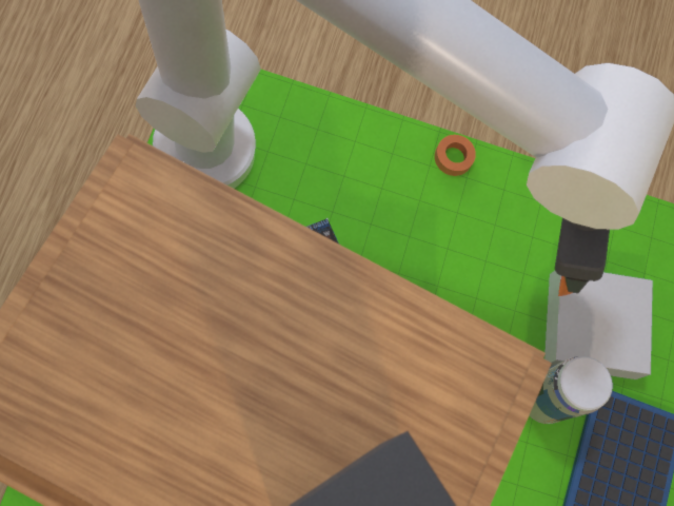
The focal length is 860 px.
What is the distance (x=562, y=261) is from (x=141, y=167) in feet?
1.723

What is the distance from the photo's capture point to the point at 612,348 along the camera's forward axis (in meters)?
1.142

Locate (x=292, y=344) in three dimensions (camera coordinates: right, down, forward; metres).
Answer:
(-0.024, 0.049, 0.461)

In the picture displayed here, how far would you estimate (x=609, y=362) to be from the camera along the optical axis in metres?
1.136

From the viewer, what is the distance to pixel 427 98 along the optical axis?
89.70 inches

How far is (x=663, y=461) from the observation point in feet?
3.727

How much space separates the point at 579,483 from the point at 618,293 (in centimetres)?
25.9

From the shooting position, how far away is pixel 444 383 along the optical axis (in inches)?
18.25

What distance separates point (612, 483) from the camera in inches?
44.10

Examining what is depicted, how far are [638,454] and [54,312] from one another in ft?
2.978

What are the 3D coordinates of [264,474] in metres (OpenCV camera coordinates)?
(-0.037, 0.114, 0.440)

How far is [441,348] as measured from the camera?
1.538ft

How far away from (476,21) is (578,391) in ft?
1.622

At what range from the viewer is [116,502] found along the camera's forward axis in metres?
0.428

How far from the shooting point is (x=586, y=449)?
1.132 m

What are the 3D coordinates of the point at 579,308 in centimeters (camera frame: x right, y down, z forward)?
(32.7, 7.5, 115.3)

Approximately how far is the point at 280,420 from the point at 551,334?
0.785m
